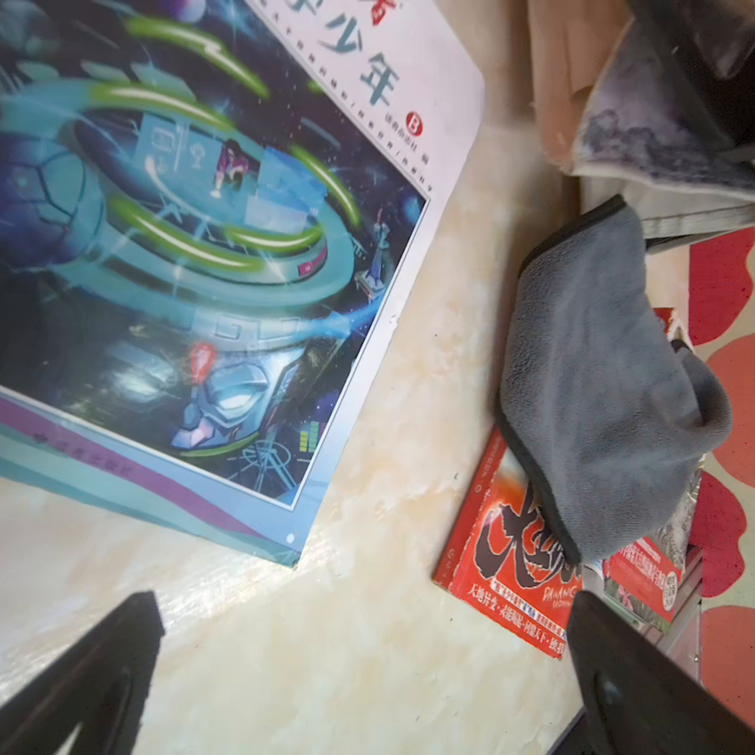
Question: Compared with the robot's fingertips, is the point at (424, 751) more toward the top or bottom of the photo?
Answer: bottom

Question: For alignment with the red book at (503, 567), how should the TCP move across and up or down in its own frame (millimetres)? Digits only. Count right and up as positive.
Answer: (89, -138)

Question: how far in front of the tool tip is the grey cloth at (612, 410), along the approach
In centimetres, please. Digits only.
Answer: 20.6

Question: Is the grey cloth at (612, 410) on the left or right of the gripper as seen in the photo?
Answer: right

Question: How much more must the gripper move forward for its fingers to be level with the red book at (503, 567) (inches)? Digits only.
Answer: 4.9

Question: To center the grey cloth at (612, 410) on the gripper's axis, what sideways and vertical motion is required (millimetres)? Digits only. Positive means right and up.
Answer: (186, -79)

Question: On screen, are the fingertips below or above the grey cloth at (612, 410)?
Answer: below

